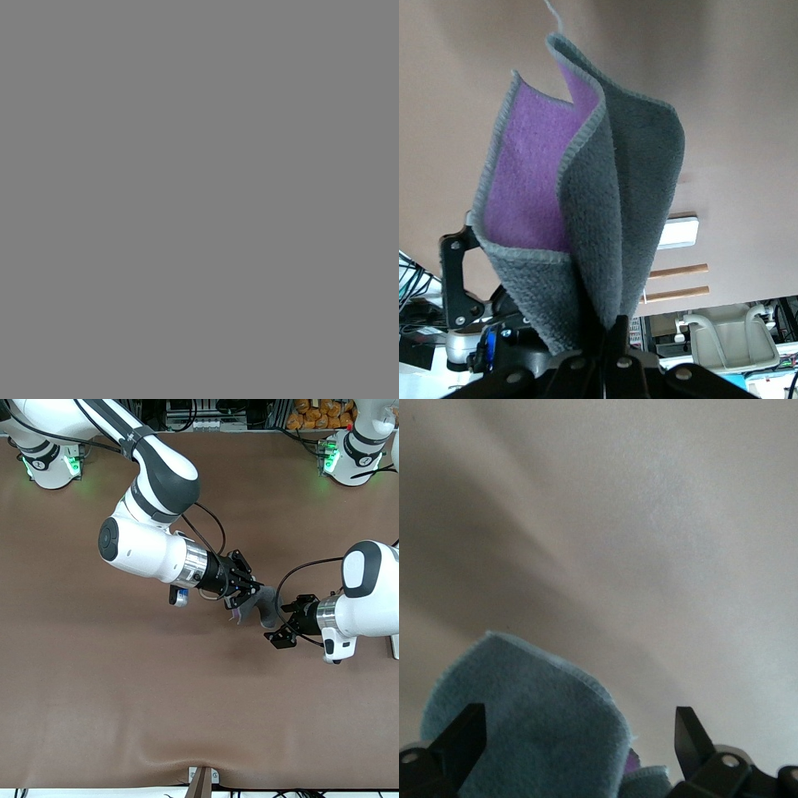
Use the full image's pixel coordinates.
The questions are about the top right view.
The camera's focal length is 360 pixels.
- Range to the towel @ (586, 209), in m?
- 0.138 m
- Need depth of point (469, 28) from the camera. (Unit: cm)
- 36.1 cm
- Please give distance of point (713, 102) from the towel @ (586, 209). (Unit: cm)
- 36.5 cm
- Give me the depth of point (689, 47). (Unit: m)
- 0.380 m
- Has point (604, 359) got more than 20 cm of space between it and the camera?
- No
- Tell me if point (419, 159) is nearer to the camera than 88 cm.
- Yes
